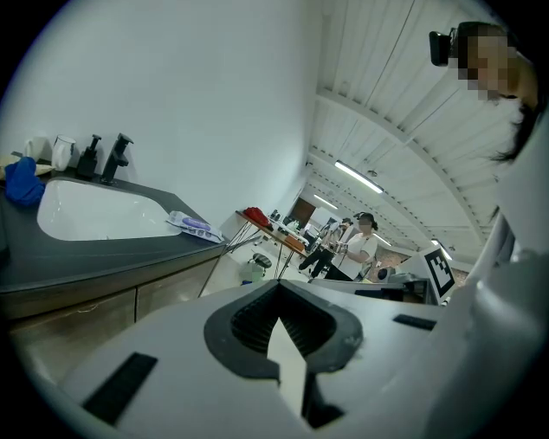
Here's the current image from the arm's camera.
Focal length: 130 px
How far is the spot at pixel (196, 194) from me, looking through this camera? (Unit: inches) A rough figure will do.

33

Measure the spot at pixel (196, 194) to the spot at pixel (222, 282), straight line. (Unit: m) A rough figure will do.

1.04

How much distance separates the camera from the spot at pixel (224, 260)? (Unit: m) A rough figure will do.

1.79

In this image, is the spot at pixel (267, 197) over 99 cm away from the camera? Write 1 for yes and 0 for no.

1

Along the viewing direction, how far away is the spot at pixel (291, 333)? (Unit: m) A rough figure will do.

0.08

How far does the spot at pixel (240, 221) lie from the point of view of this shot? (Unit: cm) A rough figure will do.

184

